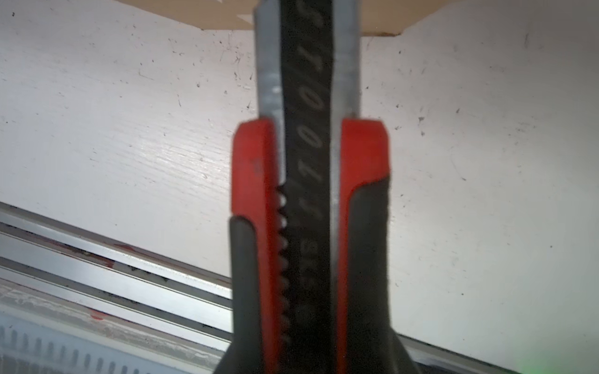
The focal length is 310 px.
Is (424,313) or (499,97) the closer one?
(499,97)

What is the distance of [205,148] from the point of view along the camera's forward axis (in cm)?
23.4

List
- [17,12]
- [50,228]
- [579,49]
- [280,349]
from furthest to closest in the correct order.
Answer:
[50,228]
[17,12]
[579,49]
[280,349]

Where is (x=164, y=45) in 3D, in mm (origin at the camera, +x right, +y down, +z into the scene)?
(-91, -91, 214)

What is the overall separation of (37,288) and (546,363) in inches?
17.07

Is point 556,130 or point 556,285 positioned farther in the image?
point 556,285

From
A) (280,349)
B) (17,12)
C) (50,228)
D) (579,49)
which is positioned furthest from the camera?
(50,228)

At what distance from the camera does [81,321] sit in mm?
288

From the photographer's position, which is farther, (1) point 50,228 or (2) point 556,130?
(1) point 50,228

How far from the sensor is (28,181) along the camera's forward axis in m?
0.255

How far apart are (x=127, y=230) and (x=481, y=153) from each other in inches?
10.80

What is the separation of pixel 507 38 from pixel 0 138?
36.7 centimetres

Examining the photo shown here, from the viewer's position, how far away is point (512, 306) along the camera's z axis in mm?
251

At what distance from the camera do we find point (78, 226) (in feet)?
0.866

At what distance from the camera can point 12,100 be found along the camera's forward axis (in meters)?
0.236

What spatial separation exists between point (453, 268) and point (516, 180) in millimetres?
78

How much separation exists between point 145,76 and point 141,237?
0.118 meters

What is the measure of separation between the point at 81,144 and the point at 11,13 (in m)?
0.090

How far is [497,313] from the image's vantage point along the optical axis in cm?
25.4

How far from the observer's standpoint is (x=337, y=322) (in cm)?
6.0

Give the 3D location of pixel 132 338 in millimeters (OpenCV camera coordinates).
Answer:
(-142, 121, 289)

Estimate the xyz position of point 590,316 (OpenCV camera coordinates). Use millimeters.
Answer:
(235, 98, 248)

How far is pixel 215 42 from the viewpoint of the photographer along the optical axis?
21.0 cm
